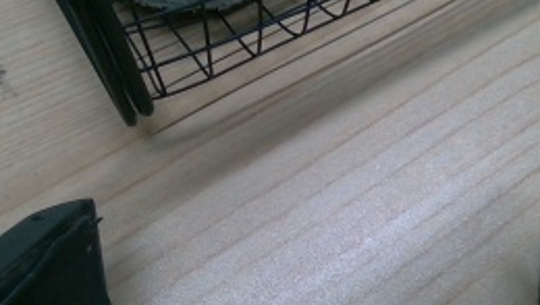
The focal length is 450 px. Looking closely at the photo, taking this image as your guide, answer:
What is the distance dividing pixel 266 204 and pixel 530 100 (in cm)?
7.8

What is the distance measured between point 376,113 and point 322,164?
0.02m

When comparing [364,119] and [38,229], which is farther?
[364,119]

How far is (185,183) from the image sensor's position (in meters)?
0.11

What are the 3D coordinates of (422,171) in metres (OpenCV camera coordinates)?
(0.038, 0.005, 0.113)

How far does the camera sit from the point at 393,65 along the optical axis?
130mm

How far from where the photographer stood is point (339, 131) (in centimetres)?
11.9

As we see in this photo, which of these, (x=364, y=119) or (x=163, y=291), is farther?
(x=364, y=119)

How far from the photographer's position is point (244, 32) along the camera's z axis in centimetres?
12.6

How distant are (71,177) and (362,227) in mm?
73

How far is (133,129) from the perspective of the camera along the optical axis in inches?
4.73

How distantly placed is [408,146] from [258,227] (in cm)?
4.4

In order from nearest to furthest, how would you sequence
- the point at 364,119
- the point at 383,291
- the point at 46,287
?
the point at 46,287 → the point at 383,291 → the point at 364,119

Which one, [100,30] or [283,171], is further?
[283,171]

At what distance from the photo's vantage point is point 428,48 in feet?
0.44

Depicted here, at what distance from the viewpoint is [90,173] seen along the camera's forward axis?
114mm

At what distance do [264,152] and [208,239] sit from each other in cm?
2.7

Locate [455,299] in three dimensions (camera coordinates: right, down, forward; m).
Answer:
(0.041, 0.032, 0.096)

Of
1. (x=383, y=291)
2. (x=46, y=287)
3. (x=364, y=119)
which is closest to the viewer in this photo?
(x=46, y=287)

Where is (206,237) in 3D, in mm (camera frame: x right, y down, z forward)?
(-15, 20, 105)

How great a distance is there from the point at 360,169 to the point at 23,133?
8.8 centimetres

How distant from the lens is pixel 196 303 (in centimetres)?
9.7

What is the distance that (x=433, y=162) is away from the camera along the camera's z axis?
0.373 ft
